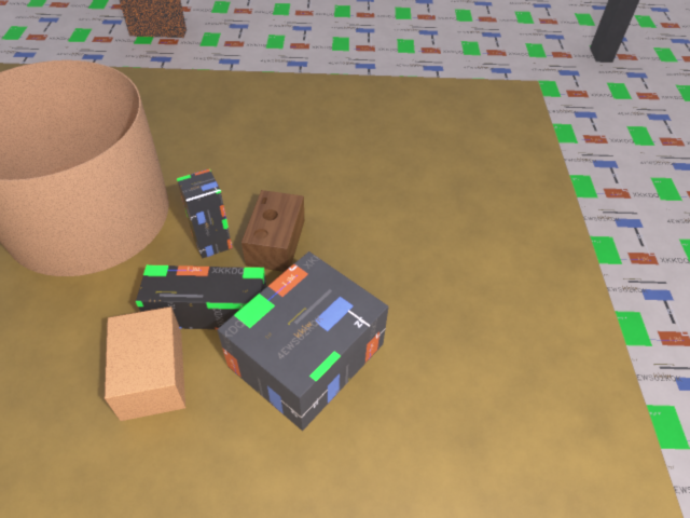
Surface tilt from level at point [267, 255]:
90°
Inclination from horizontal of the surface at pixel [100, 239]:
89°
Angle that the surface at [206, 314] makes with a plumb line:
0°
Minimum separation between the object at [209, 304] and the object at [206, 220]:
0.06 m
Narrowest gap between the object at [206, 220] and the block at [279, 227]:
0.03 m
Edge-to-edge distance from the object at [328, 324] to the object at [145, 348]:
0.05 m
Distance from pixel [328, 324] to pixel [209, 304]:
0.16 m
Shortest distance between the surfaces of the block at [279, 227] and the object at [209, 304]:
0.04 m
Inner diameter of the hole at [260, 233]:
0.02 m
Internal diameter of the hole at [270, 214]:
0.02 m
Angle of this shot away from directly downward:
39°
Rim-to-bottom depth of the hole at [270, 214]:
0.02 m
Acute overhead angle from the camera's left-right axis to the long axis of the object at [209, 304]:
1°
